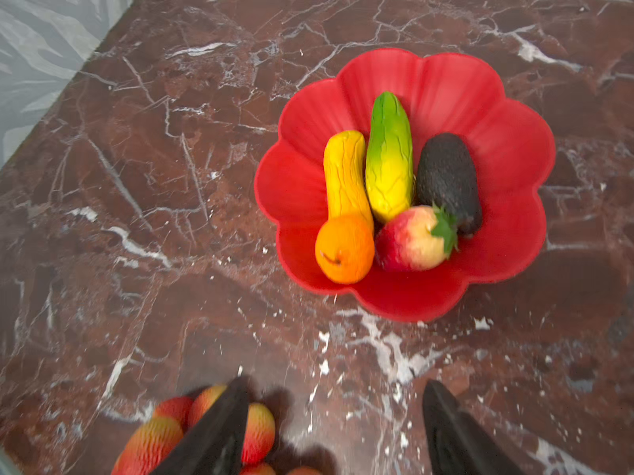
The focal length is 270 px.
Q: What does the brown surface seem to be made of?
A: Polished, veined marble
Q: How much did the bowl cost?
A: The photo doesn't show the bowl's price, so I can't tell.
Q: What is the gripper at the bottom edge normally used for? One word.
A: Grasping
Q: The point at (232, 255) or the dark avocado at (449, 181), farther from camera?
A: the point at (232, 255)
